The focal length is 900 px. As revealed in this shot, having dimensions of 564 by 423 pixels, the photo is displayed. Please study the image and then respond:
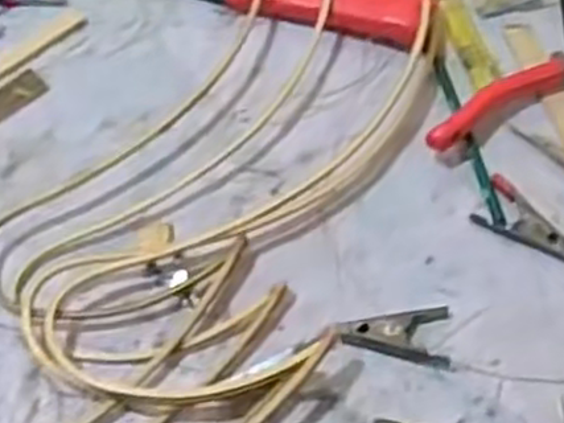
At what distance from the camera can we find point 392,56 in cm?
57.9

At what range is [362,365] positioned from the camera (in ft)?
1.53

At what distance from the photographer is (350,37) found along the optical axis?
0.59m

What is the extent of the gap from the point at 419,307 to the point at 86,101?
0.25m

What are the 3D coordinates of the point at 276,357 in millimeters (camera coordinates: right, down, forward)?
(-3, 74, 462)

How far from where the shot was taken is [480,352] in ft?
1.55

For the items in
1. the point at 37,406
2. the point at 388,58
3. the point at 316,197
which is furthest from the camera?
the point at 388,58

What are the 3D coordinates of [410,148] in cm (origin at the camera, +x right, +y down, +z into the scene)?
(7.7, -3.7, 53.8)

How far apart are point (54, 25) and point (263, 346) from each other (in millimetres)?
275

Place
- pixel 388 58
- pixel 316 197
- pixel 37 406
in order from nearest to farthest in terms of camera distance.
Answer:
1. pixel 37 406
2. pixel 316 197
3. pixel 388 58

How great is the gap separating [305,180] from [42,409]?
0.19m

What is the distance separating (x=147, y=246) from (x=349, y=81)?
0.559 feet

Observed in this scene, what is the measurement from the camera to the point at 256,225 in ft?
1.67

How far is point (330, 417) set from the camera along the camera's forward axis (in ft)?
1.47

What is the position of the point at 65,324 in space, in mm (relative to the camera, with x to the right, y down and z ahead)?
(-115, 60, 482)

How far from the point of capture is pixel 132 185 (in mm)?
532

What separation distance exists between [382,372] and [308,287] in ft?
0.21

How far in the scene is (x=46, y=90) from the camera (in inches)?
22.62

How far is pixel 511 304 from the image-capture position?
485 mm

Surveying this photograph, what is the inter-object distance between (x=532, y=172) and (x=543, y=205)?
0.073 feet

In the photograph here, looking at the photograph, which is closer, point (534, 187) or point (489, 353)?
point (489, 353)

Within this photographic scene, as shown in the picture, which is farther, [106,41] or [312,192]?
[106,41]

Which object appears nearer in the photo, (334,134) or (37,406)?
(37,406)
